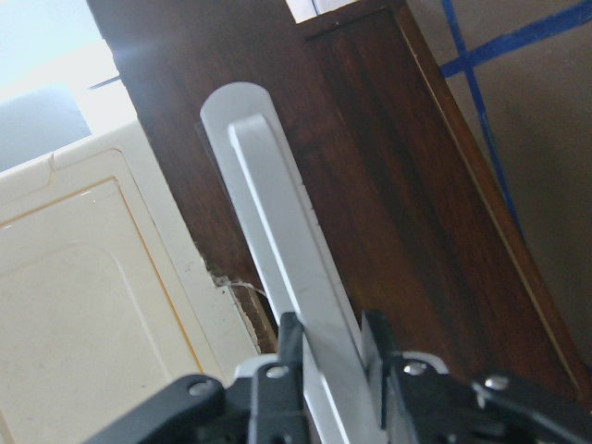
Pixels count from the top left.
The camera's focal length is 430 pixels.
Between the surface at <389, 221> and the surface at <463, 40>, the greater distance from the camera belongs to the surface at <463, 40>.
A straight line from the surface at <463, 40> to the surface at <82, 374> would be 33.7 cm long.
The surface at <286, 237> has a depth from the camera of 15.4 cm.
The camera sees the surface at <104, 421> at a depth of 29.0 cm.
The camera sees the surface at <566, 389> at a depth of 30.9 cm.
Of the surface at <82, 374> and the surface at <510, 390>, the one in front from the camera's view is the surface at <510, 390>.
